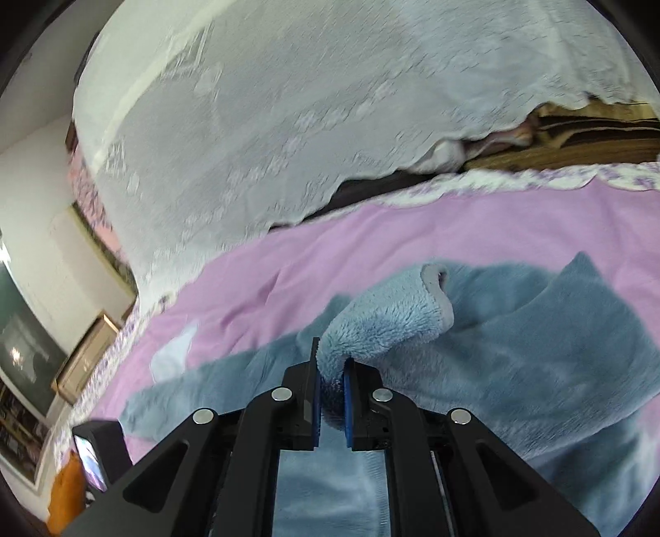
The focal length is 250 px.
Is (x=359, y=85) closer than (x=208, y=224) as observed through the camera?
Yes

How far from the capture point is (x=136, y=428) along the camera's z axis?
0.287 metres

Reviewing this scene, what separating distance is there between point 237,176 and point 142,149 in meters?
0.358

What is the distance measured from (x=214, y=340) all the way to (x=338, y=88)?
0.499 m

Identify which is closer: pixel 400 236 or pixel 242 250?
pixel 400 236

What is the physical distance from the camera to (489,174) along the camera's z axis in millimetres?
324

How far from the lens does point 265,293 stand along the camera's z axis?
15.00 inches

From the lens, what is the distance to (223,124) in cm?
47.3

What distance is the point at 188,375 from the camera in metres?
0.305

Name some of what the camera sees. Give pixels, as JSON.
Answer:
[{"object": "lit screen", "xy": [90, 455]}]

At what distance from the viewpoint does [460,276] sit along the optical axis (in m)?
0.207

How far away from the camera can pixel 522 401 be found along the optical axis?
108mm

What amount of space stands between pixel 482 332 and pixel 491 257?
0.104 metres

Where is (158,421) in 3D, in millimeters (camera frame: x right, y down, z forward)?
(-251, 203, 263)

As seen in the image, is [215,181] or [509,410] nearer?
[509,410]

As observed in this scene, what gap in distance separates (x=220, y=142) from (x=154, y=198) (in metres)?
0.324

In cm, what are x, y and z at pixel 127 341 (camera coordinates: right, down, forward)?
(-72.2, 21.2, 66.7)

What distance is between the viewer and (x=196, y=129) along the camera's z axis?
1.586ft
